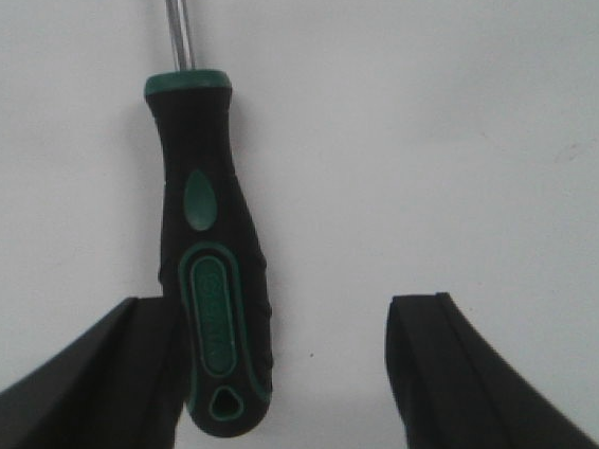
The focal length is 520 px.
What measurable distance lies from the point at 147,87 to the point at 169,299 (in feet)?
0.23

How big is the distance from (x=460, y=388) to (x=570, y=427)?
1.5 cm

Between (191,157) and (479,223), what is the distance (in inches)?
4.18

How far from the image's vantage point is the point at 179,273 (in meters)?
0.15

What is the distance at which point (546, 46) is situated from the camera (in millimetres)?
183

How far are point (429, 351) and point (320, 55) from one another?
0.12 metres

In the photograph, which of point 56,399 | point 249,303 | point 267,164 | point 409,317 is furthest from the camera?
point 267,164

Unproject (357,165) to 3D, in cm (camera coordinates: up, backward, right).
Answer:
(2.0, -18.1, 2.0)

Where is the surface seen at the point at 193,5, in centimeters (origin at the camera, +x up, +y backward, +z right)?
(7.1, -16.7, -3.5)

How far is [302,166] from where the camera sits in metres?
0.18

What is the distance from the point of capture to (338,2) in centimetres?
17.3

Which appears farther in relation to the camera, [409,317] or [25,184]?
[25,184]

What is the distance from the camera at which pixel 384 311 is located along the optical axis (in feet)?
0.62

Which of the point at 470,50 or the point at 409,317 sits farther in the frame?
the point at 470,50

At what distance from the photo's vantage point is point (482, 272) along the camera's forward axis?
19.3 centimetres

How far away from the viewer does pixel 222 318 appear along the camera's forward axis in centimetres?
15.1

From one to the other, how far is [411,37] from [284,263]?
8.9 centimetres

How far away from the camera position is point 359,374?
193mm

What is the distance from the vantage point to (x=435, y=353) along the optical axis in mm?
91

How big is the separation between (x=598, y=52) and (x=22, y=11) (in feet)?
0.64

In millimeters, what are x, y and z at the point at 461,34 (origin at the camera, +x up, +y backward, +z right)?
(65, -179, 56)

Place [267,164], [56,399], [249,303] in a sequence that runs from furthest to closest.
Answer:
[267,164]
[249,303]
[56,399]

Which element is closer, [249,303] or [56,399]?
[56,399]
